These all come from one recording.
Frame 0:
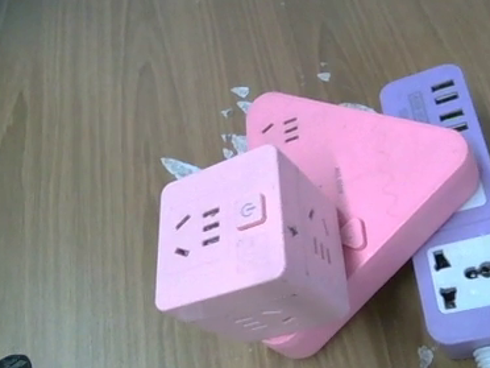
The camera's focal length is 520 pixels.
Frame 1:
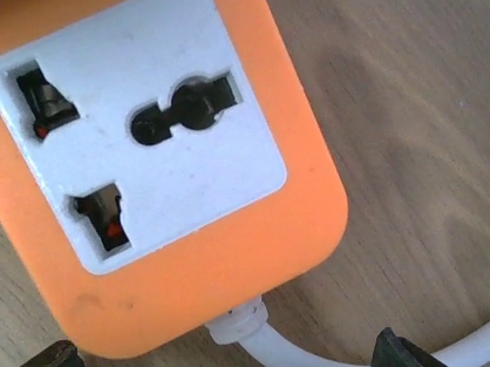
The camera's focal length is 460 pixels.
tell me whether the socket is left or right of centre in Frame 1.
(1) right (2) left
(2) left
